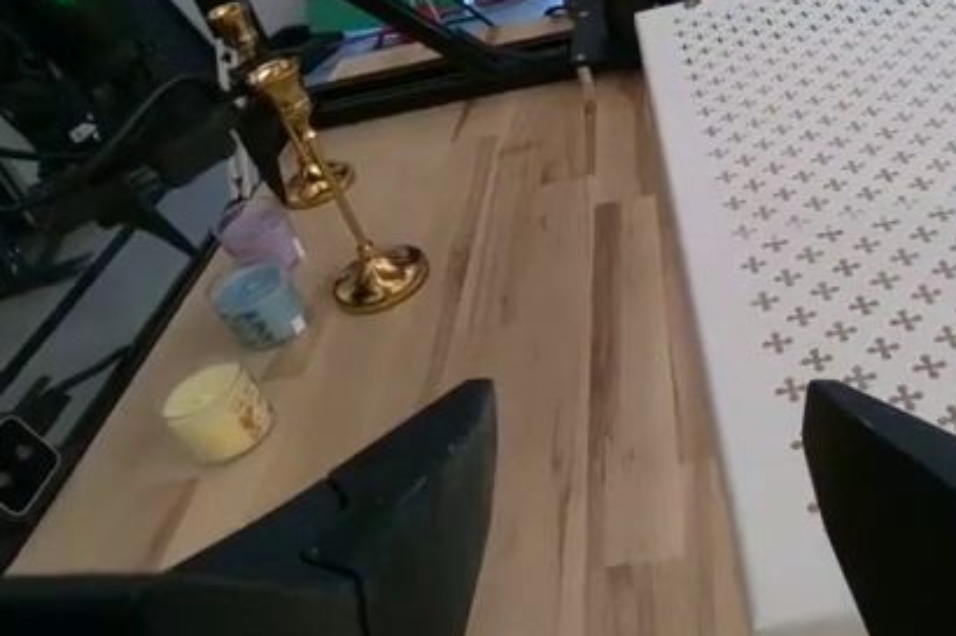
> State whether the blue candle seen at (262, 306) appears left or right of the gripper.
left
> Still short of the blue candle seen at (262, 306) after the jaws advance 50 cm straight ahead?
no
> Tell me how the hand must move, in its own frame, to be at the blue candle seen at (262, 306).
left by 22.3 cm, down by 13.1 cm and forward by 34.9 cm
